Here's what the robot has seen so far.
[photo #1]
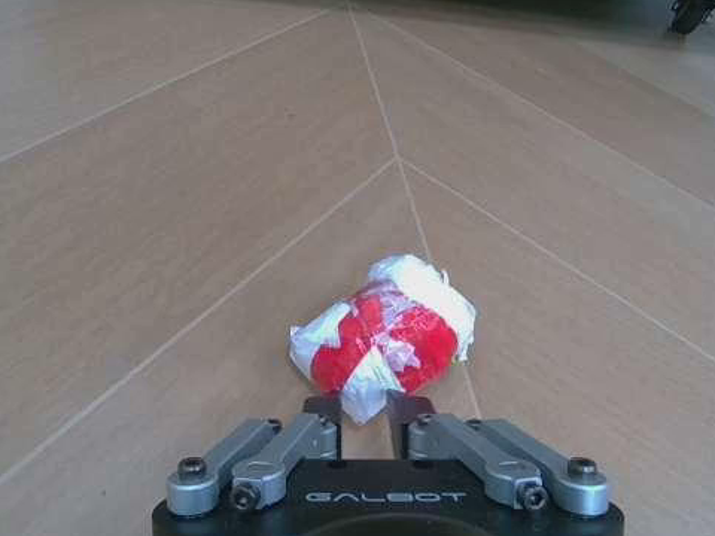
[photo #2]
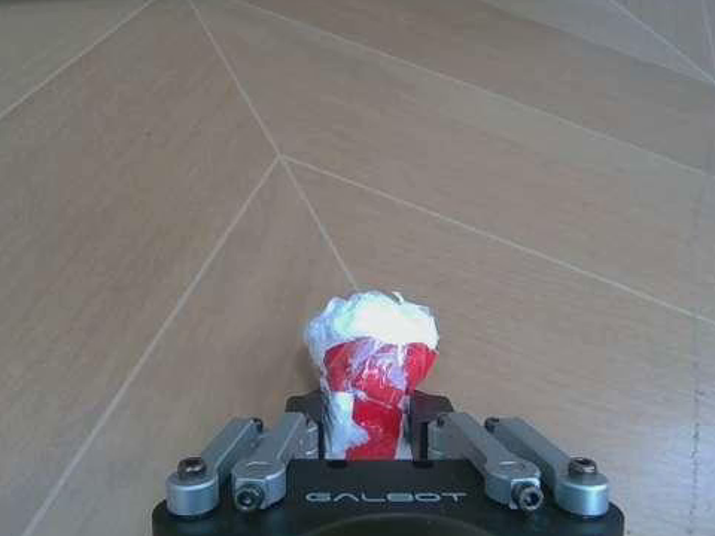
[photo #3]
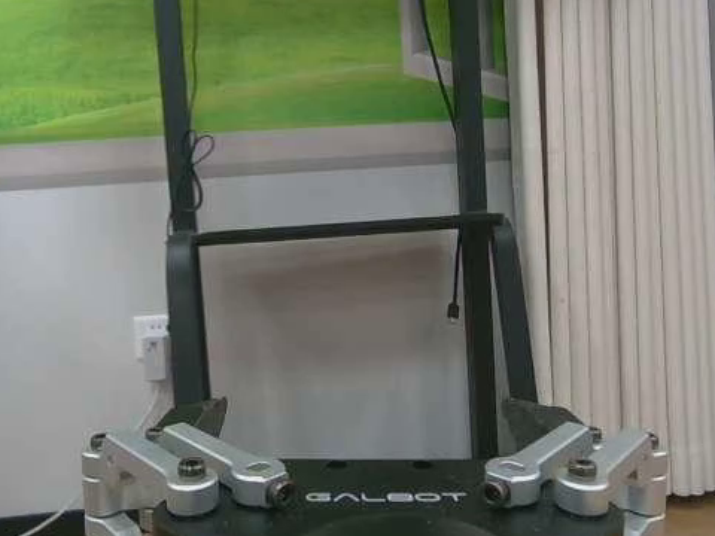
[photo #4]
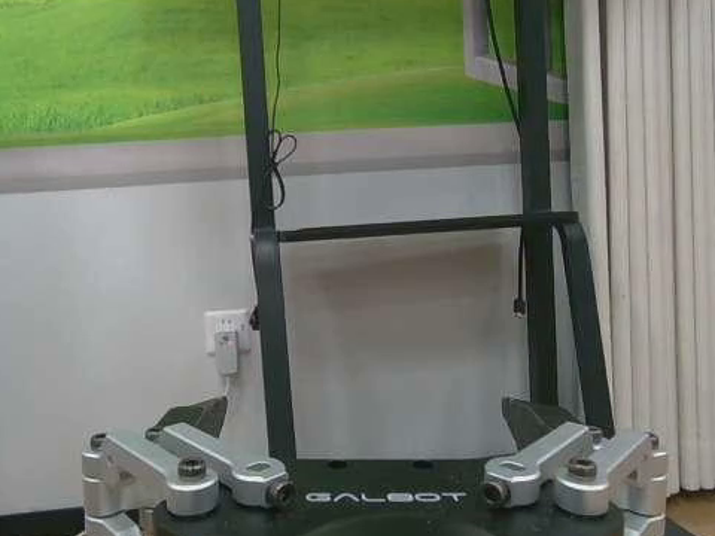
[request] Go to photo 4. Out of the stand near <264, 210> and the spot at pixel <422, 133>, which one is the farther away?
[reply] Between the stand near <264, 210> and the spot at pixel <422, 133>, the greater distance from the camera belongs to the spot at pixel <422, 133>.
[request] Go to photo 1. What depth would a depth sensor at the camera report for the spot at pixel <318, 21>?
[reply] The spot at pixel <318, 21> is at a depth of 45.6 centimetres.
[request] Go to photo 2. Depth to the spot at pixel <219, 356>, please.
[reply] The spot at pixel <219, 356> appears at a camera distance of 24.4 centimetres.
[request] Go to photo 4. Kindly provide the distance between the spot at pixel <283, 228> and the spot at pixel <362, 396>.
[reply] The spot at pixel <362, 396> lies at a distance from the spot at pixel <283, 228> of about 38.4 centimetres.
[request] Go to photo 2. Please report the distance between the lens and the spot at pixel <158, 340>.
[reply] The depth of the spot at pixel <158, 340> is 24.3 centimetres.
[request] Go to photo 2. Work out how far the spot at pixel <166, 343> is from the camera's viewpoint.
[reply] The z-distance from the camera to the spot at pixel <166, 343> is 24.3 centimetres.
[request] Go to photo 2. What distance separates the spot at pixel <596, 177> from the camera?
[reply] The depth at the spot at pixel <596, 177> is 38.0 centimetres.
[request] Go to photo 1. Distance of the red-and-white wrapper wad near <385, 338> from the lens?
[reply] The range from the camera to the red-and-white wrapper wad near <385, 338> is 23.1 centimetres.
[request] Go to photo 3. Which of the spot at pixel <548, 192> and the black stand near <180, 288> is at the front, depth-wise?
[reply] Weighing the spot at pixel <548, 192> against the black stand near <180, 288> for camera distance, the nearer is the black stand near <180, 288>.
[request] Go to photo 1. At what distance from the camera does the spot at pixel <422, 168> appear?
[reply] The range from the camera to the spot at pixel <422, 168> is 36.9 centimetres.
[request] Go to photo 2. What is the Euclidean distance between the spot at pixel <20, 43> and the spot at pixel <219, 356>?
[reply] The spot at pixel <20, 43> and the spot at pixel <219, 356> sit about 24.6 centimetres from each other.
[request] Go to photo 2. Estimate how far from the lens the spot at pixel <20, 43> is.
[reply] Seen from the camera, the spot at pixel <20, 43> lies at a depth of 34.2 centimetres.
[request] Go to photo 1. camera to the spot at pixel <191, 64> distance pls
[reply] The spot at pixel <191, 64> is at a depth of 38.3 centimetres.
